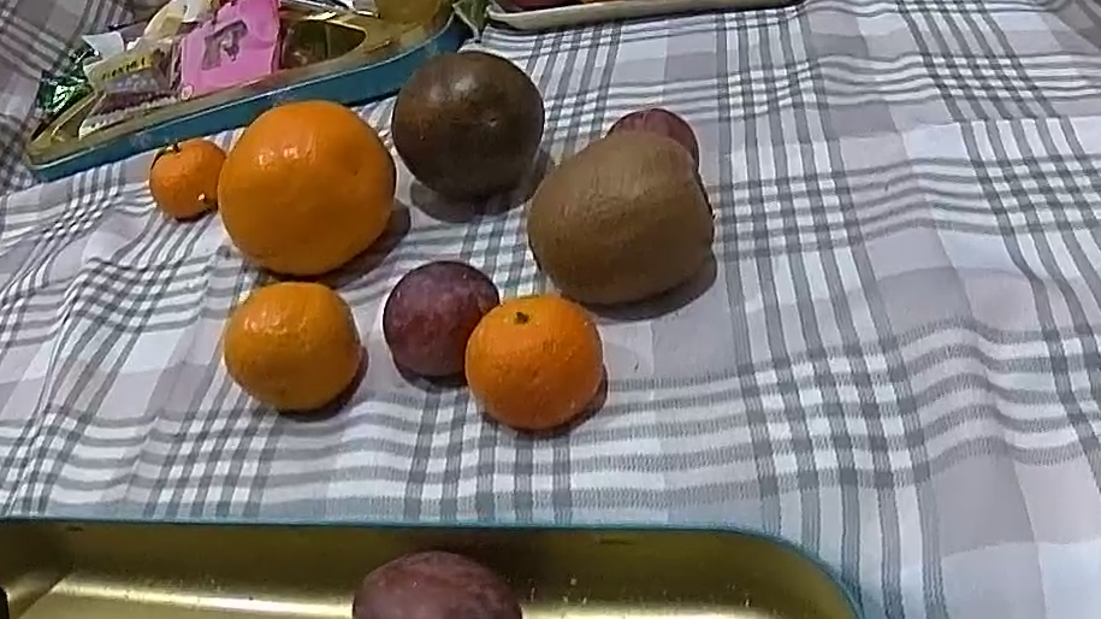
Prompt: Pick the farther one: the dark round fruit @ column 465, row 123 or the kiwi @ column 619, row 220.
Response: dark round fruit

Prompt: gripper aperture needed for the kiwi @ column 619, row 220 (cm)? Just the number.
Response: 5.7

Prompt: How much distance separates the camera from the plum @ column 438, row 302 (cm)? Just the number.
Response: 27.0

